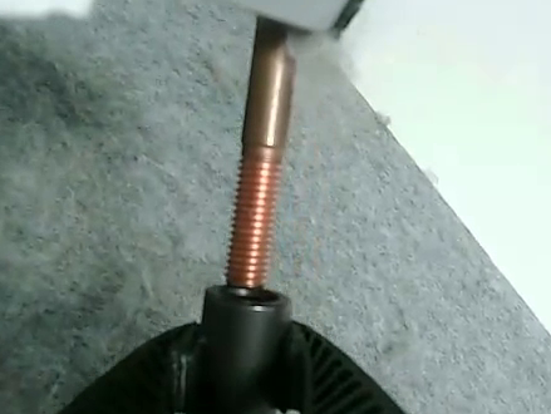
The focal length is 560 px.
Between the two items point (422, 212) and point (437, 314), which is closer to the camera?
point (437, 314)

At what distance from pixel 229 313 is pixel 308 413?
0.086ft

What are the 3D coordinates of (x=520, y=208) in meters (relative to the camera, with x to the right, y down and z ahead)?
(0.182, 0.002, 0.424)

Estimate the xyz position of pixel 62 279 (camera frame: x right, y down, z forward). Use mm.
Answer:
(-75, 25, 198)

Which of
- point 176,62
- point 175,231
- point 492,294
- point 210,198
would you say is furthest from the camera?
point 492,294

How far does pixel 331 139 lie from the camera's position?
39.8 centimetres

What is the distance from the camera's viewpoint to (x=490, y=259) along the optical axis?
1.438 ft

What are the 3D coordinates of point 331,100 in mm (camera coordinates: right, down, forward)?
(43, -81, 439)

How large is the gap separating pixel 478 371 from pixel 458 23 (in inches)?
10.11

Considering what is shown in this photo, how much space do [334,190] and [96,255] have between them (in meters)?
0.181

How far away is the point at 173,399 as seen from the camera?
0.108 meters

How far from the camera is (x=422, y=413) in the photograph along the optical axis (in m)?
0.275

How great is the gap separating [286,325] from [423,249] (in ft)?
0.916

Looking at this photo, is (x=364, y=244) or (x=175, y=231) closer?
(x=175, y=231)

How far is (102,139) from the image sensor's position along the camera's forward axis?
0.255m

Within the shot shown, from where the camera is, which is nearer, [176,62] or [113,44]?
[113,44]

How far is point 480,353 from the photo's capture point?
342mm

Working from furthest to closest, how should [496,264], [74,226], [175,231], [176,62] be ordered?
[496,264] > [176,62] > [175,231] > [74,226]

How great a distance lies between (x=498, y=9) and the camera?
16.31 inches

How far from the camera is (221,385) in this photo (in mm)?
114

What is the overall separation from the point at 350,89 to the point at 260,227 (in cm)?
37.7

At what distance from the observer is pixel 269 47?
0.122 m

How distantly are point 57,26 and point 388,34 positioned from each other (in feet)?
0.902
